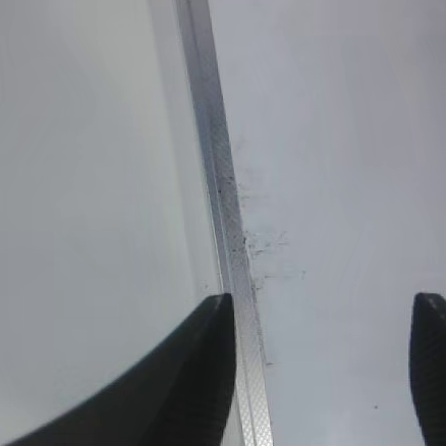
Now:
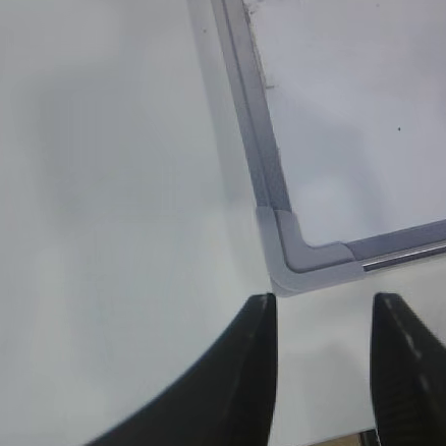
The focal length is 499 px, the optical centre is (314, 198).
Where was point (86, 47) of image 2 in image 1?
[85, 315]
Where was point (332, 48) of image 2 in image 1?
[328, 329]
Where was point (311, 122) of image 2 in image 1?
[302, 399]
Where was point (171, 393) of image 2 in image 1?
on the gripper
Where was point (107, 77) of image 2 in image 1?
[109, 349]
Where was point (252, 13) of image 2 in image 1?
[257, 289]
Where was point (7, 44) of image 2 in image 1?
out of view
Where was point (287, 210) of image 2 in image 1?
out of view
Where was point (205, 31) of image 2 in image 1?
hidden
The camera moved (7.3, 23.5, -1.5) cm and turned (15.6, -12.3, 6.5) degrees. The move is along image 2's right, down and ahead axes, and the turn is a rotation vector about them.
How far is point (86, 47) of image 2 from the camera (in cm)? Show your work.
Same point in image 1: (85, 315)
Lens distortion: small
With the camera's turn undone = (85, 315) rotated by (-15.6, 12.3, -6.5) degrees = (210, 479)
Parallax in y = 479 - 47 = 432 px
Pixels from centre = 479 - 198 = 281 px
Depth = (focal length * move down - pixels from centre * move ahead) / parallax = (499 * 23.5 - 281 * (-1.5)) / 432 = (11726.5 - (-421.5)) / 432 = 12148 / 432 = 28.1 cm
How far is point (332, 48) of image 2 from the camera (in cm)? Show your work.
Same point in image 1: (328, 329)
Lens distortion: small
With the camera's turn undone = (328, 329) rotated by (-15.6, 12.3, -6.5) degrees = (473, 488)
Parallax in y = 488 - 48 = 440 px
Pixels from centre = 488 - 198 = 290 px
Depth = (focal length * move down - pixels from centre * move ahead) / parallax = (499 * 23.5 - 290 * (-1.5)) / 440 = (11726.5 - (-435)) / 440 = 12161.5 / 440 = 27.6 cm
